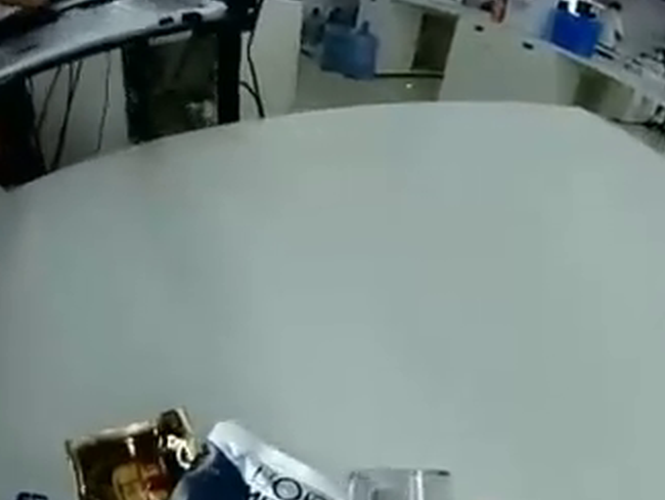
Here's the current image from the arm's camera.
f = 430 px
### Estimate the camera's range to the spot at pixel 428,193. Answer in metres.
It's about 0.374 metres away.

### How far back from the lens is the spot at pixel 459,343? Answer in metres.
I'd estimate 0.236 metres.

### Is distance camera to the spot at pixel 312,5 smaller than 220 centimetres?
no

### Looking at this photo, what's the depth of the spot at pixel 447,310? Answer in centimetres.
Maybe 25.7 centimetres.

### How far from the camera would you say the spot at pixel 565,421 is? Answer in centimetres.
Depth: 19.4 centimetres.

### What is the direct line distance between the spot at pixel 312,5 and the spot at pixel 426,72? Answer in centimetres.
Roughly 128.6 centimetres in a straight line.

